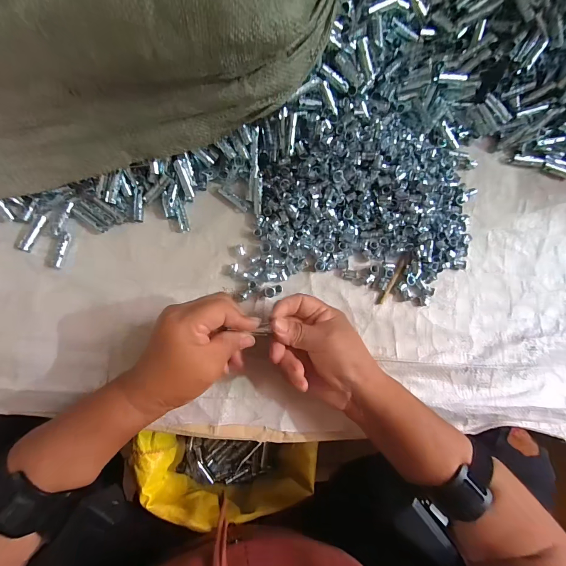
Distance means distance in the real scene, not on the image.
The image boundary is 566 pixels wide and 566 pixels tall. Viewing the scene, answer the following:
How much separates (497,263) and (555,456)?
0.282m

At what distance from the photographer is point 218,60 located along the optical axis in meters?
0.232

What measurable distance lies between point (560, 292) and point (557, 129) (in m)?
0.199

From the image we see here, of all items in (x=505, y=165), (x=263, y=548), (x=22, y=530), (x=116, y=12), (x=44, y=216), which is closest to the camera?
(x=116, y=12)

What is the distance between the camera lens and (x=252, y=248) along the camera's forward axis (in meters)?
0.355

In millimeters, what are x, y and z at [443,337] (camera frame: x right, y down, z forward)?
(186, 64, 372)

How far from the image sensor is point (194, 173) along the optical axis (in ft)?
1.134

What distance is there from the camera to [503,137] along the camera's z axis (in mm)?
410

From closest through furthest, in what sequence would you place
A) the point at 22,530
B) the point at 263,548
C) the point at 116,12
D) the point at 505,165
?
the point at 116,12, the point at 22,530, the point at 263,548, the point at 505,165

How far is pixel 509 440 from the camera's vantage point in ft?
1.141

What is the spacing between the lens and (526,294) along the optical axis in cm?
39.3

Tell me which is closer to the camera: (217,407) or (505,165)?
(217,407)

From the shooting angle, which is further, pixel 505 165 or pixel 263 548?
pixel 505 165

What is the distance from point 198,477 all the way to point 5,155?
0.469 m

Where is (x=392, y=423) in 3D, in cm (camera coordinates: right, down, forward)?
(9.8, 12.5, 28.3)

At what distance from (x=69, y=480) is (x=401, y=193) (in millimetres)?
398

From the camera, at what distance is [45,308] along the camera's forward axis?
1.007ft

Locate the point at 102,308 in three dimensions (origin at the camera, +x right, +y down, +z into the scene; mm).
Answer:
(-182, 26, 313)

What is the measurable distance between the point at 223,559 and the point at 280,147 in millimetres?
399

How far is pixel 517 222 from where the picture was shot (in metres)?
0.399

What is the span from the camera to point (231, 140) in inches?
13.16

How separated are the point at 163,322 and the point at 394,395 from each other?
0.211 m

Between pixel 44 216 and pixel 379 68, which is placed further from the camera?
pixel 379 68
